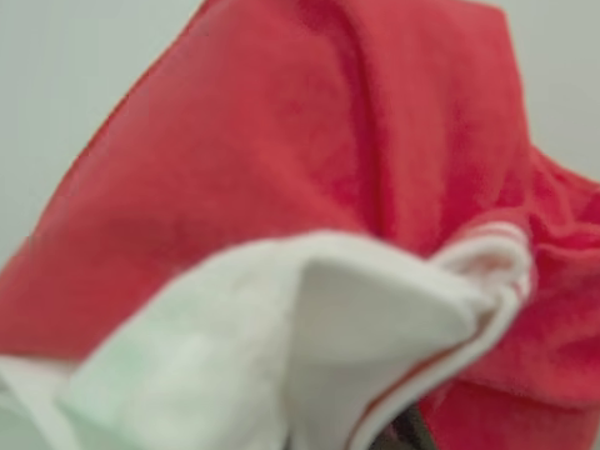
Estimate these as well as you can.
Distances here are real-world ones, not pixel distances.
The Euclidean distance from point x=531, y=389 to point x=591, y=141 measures 105.4 cm.
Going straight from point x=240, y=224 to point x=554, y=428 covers 7.3 cm.
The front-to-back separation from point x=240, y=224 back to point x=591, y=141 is 95.1 cm.
